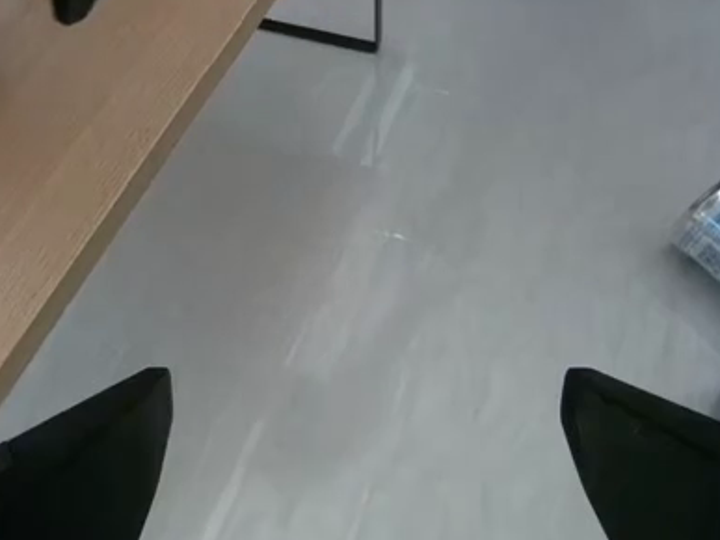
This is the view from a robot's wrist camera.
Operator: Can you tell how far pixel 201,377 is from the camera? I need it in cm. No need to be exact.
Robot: Approximately 32 centimeters.
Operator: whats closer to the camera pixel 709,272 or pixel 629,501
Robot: It looks like pixel 629,501 is nearer.
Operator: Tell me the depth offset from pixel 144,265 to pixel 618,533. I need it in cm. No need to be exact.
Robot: Something like -27 centimeters.
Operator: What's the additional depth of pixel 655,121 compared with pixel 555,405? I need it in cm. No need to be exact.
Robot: I'd say 10 centimeters.
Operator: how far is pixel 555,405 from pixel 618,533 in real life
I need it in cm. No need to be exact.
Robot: That's roughly 24 centimeters.
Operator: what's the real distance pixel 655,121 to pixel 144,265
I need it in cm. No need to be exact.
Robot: It's about 34 centimeters.
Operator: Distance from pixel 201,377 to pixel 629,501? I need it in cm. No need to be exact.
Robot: Approximately 27 centimeters.
